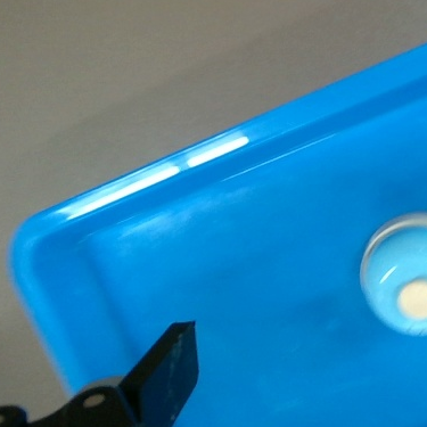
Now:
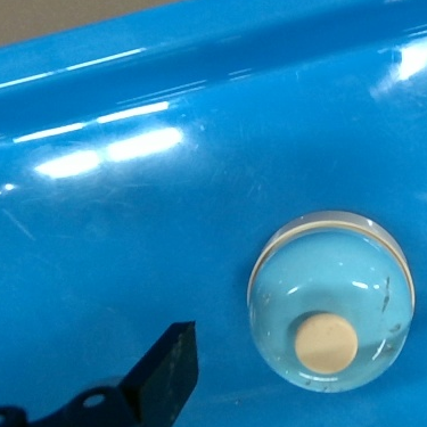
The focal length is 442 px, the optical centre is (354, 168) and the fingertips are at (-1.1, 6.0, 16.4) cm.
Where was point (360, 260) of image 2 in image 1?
out of view
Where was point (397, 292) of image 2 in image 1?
out of view
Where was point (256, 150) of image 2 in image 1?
[350, 181]
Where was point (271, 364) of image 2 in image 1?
[384, 320]
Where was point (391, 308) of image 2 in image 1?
out of view
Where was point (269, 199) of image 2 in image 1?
[364, 213]
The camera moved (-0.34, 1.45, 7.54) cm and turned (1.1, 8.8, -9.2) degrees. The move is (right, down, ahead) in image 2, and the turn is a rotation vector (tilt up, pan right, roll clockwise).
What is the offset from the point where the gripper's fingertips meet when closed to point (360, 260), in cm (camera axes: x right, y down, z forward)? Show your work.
In image 1: out of view, so can't triangulate
Estimated depth ≈ 15.0 cm
Right of the camera = (x - centre x) × depth / focal length = (360 - 354) × 15.0 / 442 = 0.2 cm
Down from the camera = (y - centre y) × depth / focal length = (260 - 168) × 15.0 / 442 = 3.1 cm
From the fingertips = (right, down, depth) - fingertips = (0.2, 3.1, 15.0) - (-1.1, 6.0, 16.4) = (1.3, -2.9, -1.4) cm
Between the fingers? no
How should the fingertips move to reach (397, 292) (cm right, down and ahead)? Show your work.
In image 1: out of view, so can't triangulate
Estimated depth ≈ 15.0 cm
Right of the camera = (x - centre x) × depth / focal length = (397 - 354) × 15.0 / 442 = 1.5 cm
Down from the camera = (y - centre y) × depth / focal length = (292 - 168) × 15.0 / 442 = 4.2 cm
From the fingertips = (right, down, depth) - fingertips = (1.5, 4.2, 15.0) - (-1.1, 6.0, 16.4) = (2.6, -1.8, -1.4) cm
Between the fingers? no
